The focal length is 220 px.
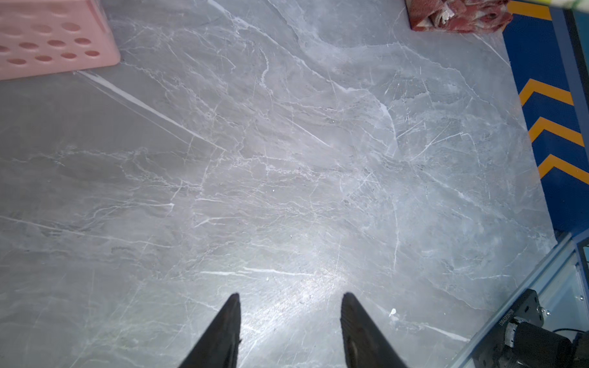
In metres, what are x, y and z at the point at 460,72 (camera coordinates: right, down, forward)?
(0.294, -0.185, 0.386)

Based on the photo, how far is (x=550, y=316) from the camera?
0.447m

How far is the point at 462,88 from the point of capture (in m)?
0.386

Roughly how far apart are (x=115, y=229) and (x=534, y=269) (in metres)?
0.693

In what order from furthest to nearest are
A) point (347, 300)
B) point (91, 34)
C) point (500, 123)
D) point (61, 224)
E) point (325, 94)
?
point (500, 123)
point (325, 94)
point (61, 224)
point (91, 34)
point (347, 300)

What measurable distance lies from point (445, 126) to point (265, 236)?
34.0 centimetres

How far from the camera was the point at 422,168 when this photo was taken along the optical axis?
1.100ft

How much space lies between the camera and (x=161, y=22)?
0.687 feet

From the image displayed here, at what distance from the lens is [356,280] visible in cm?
27.7

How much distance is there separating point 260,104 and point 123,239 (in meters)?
0.178

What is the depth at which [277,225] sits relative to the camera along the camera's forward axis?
0.793 ft

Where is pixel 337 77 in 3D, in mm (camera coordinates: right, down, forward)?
(56, -130, 285)

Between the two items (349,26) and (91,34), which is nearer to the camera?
(91,34)

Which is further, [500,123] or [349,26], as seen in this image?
[500,123]

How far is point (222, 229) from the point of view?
0.220m

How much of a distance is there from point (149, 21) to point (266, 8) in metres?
0.125

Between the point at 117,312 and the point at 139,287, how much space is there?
2.2 centimetres

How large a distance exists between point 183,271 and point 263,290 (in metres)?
0.082

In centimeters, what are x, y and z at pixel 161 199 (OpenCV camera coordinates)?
(-12.3, 1.3, 20.1)

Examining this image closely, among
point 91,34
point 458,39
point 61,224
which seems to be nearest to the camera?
point 91,34

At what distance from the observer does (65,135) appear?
17.7 centimetres

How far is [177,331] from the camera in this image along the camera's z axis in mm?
200

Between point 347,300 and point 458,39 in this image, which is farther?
point 458,39
